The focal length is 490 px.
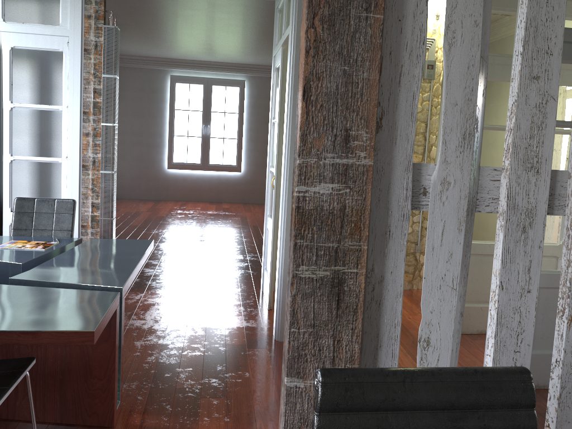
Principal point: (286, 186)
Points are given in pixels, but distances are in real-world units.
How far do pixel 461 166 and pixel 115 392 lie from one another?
2020mm

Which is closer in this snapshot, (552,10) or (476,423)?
(476,423)

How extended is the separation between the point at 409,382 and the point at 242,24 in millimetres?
6588

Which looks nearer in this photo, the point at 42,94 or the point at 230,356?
the point at 230,356

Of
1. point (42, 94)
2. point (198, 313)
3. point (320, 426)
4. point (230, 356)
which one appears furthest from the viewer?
point (42, 94)

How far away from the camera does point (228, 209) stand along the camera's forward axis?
9.91 m

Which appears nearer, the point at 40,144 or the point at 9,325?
the point at 9,325

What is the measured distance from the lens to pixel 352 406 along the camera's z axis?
0.88 meters

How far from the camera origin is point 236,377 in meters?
2.97

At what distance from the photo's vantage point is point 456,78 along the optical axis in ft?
3.94

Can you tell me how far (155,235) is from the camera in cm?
698

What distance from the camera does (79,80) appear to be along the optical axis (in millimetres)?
4073

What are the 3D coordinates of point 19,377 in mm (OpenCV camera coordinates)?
(-1035, 741, 1919)

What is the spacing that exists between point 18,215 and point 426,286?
10.7 feet

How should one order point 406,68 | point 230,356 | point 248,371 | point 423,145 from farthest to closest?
point 423,145
point 230,356
point 248,371
point 406,68

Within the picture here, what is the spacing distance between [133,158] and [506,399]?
408 inches

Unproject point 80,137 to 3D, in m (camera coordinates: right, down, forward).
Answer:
(-1.72, -0.41, 4.13)

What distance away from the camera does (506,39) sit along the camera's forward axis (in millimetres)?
5814

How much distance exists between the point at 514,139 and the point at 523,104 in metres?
0.09

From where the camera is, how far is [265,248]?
4.59 meters

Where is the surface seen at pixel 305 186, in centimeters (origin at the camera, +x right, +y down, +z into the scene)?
(5, 0, 113)

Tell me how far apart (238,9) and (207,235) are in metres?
3.14

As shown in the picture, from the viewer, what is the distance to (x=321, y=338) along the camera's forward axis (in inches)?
46.3
